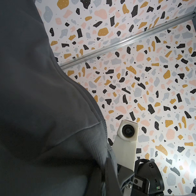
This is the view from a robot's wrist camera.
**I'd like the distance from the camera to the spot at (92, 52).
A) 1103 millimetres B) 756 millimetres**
B

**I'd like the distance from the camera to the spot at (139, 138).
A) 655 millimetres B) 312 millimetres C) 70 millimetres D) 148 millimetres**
A

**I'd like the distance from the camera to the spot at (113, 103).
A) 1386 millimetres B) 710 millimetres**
B

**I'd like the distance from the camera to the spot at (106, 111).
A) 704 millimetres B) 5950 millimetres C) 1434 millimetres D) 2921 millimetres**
A

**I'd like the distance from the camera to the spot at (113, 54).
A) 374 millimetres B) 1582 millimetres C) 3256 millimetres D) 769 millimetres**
D

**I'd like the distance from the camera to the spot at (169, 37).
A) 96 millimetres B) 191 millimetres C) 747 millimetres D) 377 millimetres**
C

